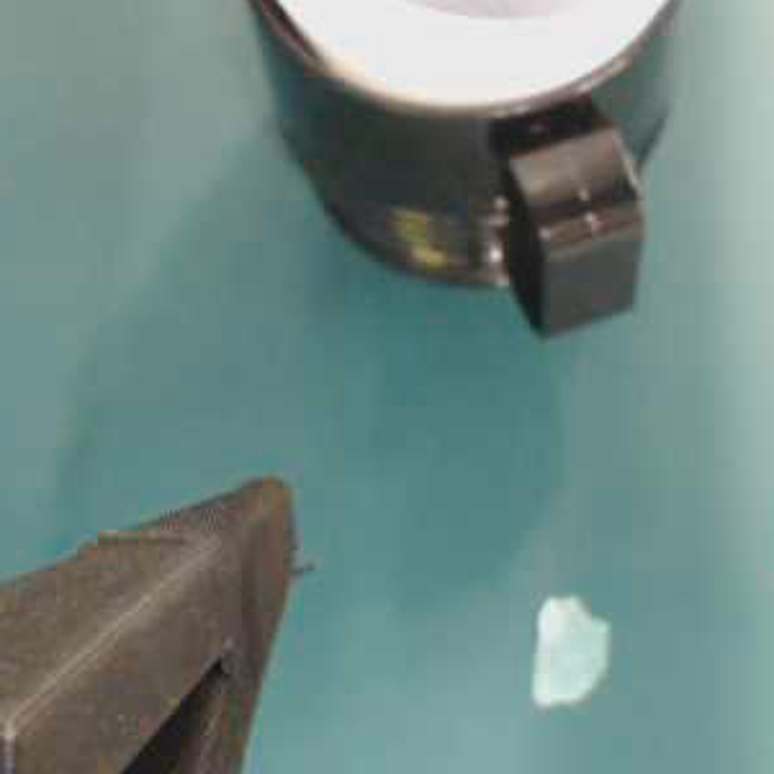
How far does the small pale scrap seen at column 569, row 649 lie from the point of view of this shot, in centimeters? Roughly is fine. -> The small pale scrap seen at column 569, row 649 sits about 27 centimeters away.
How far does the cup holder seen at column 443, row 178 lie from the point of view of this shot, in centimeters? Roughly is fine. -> The cup holder seen at column 443, row 178 sits about 25 centimeters away.
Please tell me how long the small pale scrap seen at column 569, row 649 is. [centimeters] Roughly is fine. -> around 2 centimeters
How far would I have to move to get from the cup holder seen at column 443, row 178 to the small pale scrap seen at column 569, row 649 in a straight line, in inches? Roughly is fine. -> About 3 inches, straight-line.
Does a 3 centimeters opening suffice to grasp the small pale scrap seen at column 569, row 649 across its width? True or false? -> true
